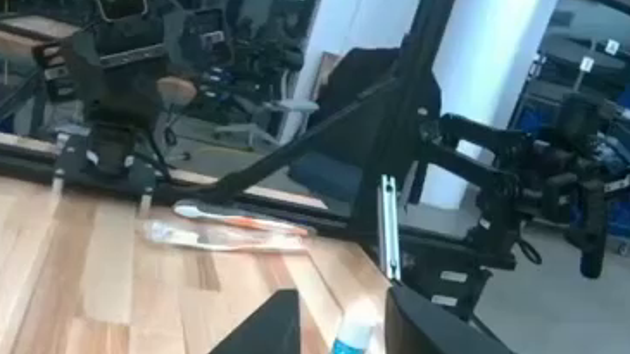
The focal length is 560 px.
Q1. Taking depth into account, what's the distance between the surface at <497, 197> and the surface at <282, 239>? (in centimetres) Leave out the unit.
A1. 36.1

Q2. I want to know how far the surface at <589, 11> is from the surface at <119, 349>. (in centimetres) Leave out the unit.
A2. 574.5

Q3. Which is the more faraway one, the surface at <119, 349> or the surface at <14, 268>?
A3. surface at <14, 268>

